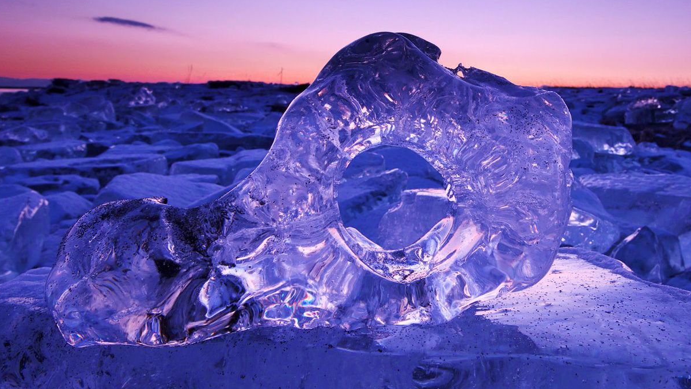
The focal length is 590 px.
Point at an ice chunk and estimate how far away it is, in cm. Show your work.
Pixel: (305, 229)
Opposite edges: (54, 308), (568, 133)
Span in pixels = √((568 - 54)² + (308 - 133)²) = 543 px
True span ≈ 35.0 cm
Distance = focal length × true span / span in pixels = 590 × 35.0 / 543 = 38.0 cm
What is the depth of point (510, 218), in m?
0.388
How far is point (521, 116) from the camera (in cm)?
39.2
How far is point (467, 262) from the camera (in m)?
0.396
